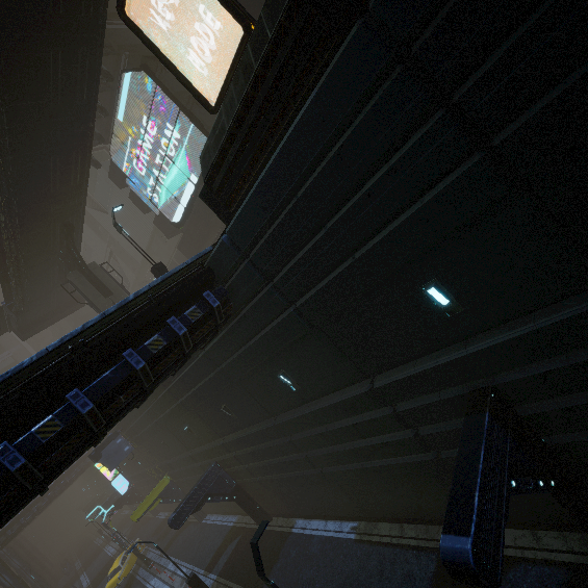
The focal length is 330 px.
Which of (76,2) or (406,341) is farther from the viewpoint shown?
(76,2)

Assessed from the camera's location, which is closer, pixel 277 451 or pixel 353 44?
pixel 353 44

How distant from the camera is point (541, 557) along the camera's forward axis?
864 centimetres

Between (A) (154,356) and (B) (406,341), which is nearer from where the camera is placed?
(B) (406,341)

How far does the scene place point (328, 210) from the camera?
7112 millimetres

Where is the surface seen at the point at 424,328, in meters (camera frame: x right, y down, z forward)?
(3.06, 0.80, 7.71)

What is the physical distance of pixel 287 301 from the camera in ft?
31.3

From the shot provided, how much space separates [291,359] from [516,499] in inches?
292

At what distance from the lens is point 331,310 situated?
28.5 feet

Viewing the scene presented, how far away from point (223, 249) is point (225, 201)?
135cm

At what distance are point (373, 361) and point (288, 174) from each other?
544 centimetres

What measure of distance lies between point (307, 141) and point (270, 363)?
25.9ft

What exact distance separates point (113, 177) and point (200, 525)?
30419mm

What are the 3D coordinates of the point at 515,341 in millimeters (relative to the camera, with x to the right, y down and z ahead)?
(4416, 947, 6463)

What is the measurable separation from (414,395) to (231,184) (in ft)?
24.2

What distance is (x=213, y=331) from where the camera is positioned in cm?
1057

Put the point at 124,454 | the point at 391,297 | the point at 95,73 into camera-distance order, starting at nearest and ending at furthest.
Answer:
the point at 391,297
the point at 95,73
the point at 124,454

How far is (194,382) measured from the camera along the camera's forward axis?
15936mm

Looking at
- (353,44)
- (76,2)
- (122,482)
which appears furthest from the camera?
(122,482)

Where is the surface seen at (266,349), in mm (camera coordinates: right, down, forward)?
(-879, 1824, 11246)

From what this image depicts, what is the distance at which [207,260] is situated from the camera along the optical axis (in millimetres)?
10408

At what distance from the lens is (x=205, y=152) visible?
9248mm

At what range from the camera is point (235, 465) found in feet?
62.9
